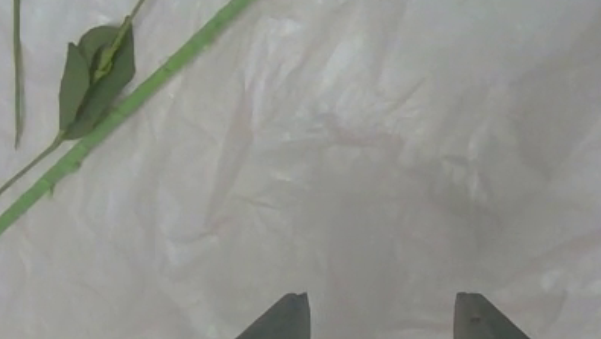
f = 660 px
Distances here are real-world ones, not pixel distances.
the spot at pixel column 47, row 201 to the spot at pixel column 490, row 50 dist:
0.187 m
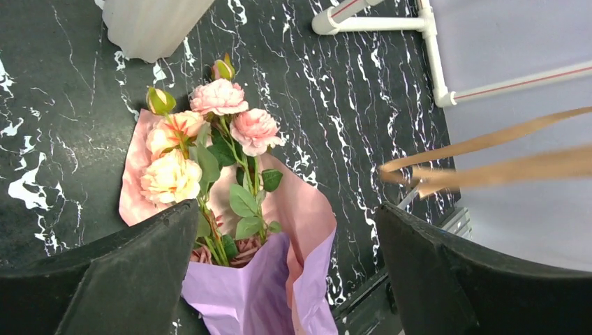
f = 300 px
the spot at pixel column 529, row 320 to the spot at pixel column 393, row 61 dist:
0.691 m
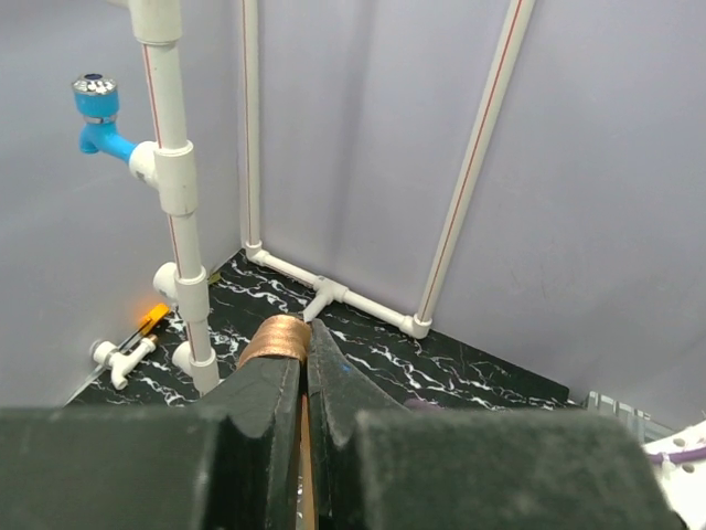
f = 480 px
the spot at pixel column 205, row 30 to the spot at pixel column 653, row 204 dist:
0.661 m
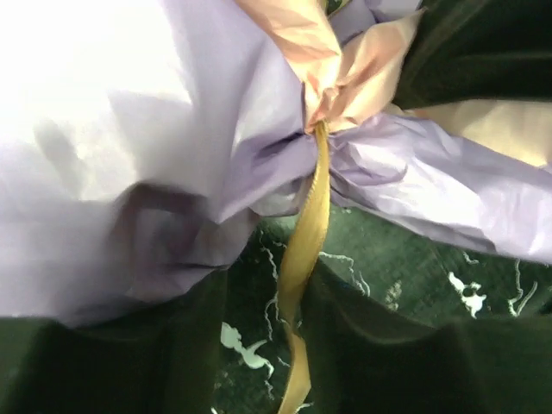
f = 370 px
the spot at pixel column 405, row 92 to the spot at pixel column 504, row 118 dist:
0.032 m
